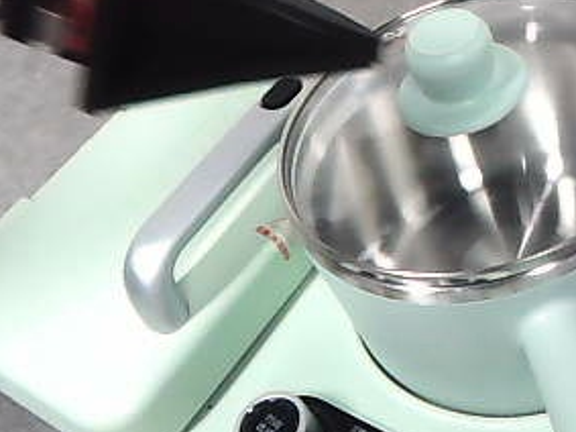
<question>please estimate depth for the spot at (328, 157)
In inches, please. Digits only.</question>
<answer>14.5</answer>
<question>Farther one, the spot at (389, 84) or the spot at (163, 3)?</question>
<answer>spot at (389, 84)</answer>
<question>What's the camera depth reading for the spot at (442, 64)? In inches, please. Digits only.</question>
<answer>12.3</answer>
<question>Distance of the spot at (493, 68) from the lens? In inches, please. Digits only.</question>
<answer>12.5</answer>
<question>How far apart, point to point, are the spot at (420, 43) and the spot at (163, 3)? In inches, please. Digits only.</question>
<answer>3.9</answer>
<question>Estimate the camera's range to the spot at (420, 43). In inches, please. Digits only.</question>
<answer>12.5</answer>
